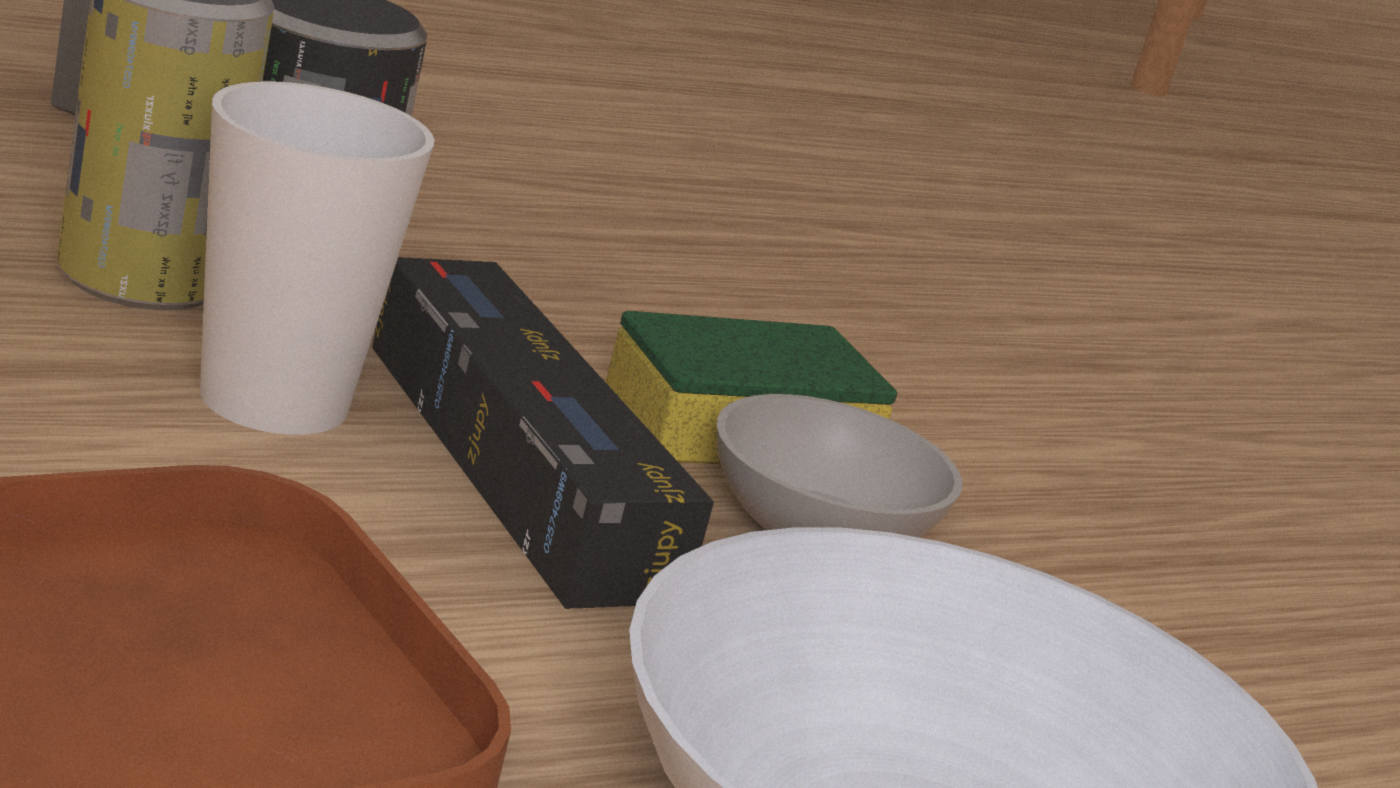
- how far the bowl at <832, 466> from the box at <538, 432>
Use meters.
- I get 0.147 metres.
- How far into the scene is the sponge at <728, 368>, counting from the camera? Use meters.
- Roughly 0.803 metres.
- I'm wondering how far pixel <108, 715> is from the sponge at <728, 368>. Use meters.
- Estimated: 0.308 metres.
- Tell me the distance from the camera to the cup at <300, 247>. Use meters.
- 0.707 metres, roughly.
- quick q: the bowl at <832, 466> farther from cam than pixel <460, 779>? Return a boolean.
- True
